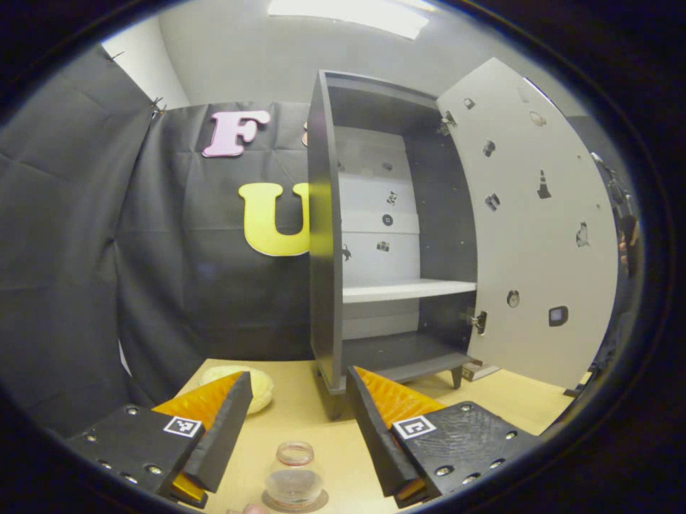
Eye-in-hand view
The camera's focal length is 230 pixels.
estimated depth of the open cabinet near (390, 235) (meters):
0.758
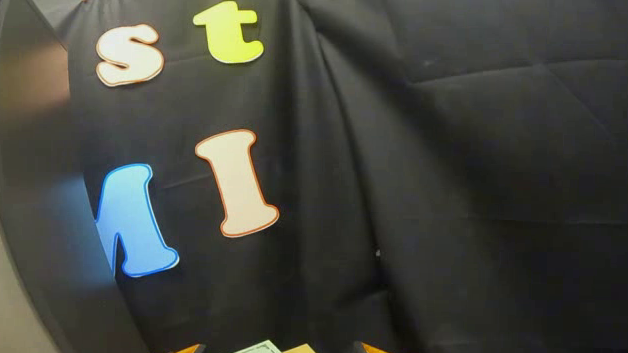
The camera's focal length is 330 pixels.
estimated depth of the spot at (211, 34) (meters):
0.862
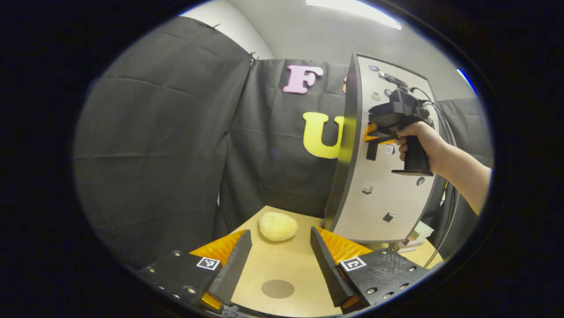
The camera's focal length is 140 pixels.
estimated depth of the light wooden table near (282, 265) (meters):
0.405
